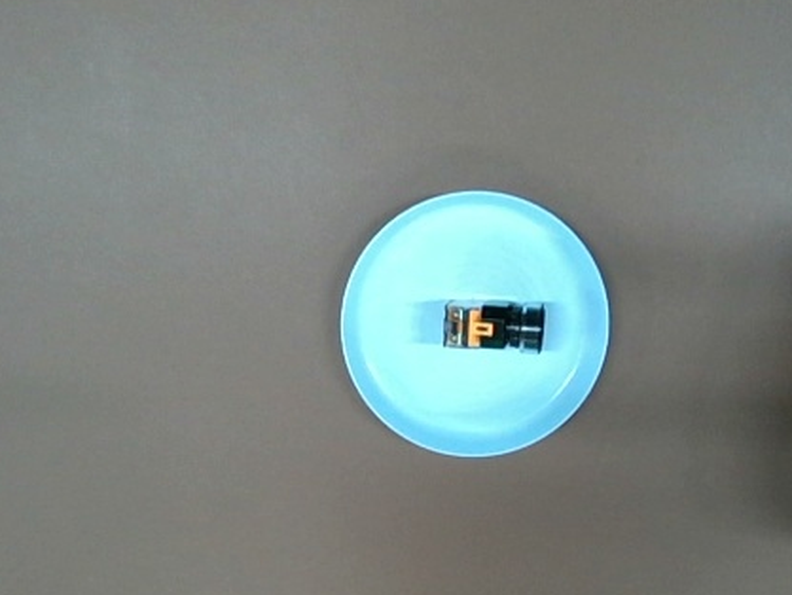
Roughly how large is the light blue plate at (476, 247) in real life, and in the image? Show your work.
Physical span ≈ 18.7 cm
Edges: (342, 324), (609, 324)
Span in pixels = 609 - 342 = 267 px
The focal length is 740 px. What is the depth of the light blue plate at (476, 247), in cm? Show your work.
Distance = focal length · physical span / span in pixels = 740 · 18.7 / 267 = 51.8 cm
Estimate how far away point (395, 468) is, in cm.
55.8
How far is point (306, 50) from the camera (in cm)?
48.0
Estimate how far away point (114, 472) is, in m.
0.558
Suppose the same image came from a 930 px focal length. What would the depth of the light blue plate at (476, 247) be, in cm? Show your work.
Distance = focal length · physical span / span in pixels = 930 · 18.7 / 267 = 65.1 cm
